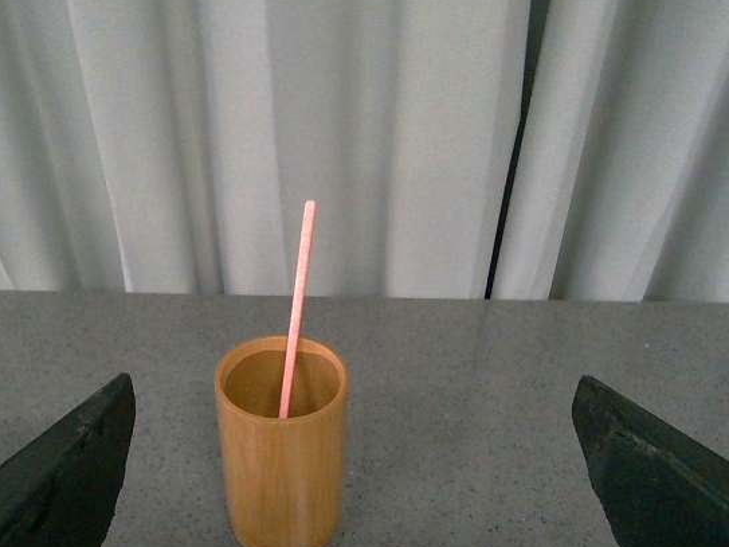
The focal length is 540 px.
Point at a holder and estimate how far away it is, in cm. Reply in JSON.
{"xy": [279, 473], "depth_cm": 31.0}
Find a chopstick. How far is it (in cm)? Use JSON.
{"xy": [296, 305], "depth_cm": 35.1}
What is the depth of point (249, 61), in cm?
50.4
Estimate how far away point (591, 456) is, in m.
0.094
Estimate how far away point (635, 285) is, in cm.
62.6
